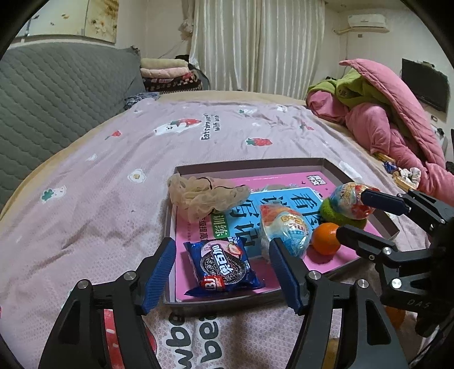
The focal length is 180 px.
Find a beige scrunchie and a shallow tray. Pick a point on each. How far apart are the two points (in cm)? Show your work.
Beige scrunchie: pixel (204, 196), depth ≈ 20.0 cm
Shallow tray: pixel (250, 165), depth ≈ 31.1 cm
Offset across the image ≈ 8.8 cm
Depth offset = 31.1 − 20.0 = 11.1 cm
Distance = √(offset across the image² + depth offset²) = √(8.8² + 11.1²) = 14.2 cm
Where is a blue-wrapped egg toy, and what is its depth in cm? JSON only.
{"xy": [284, 227], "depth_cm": 14.8}
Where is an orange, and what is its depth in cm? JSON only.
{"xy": [326, 238], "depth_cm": 16.2}
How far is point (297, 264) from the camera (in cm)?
8.5
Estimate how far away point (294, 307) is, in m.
0.065
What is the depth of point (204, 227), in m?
0.218
